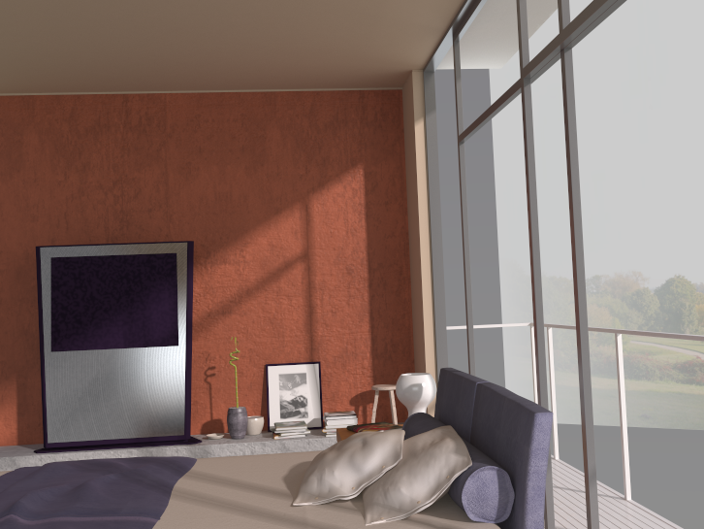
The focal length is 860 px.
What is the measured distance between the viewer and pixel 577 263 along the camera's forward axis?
144 inches

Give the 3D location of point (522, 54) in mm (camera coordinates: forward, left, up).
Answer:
(4178, -835, 1028)

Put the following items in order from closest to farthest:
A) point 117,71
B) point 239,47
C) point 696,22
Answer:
point 239,47
point 117,71
point 696,22

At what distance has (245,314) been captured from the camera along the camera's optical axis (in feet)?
23.9

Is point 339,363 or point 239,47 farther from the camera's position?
point 339,363

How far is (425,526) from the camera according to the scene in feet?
9.33

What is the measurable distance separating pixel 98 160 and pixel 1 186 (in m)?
0.81

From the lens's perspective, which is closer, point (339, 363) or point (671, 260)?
point (339, 363)

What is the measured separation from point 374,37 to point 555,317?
19.0 m

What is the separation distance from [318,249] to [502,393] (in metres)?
4.23

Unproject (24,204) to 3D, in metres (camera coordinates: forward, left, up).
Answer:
(7.17, 2.70, 0.50)

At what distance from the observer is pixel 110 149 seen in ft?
23.8

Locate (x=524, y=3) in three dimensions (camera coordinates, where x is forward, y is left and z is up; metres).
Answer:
(4.19, -0.85, 1.29)

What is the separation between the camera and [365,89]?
24.4ft

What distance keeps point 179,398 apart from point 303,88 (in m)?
2.79

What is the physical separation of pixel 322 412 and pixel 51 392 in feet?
6.99

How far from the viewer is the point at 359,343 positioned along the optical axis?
289 inches

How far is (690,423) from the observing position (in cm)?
2178

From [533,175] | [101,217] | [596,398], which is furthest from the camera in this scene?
[596,398]

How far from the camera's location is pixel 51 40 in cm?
582

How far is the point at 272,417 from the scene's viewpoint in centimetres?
717

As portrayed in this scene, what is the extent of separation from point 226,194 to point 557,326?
297 centimetres

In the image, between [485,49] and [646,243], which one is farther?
[646,243]
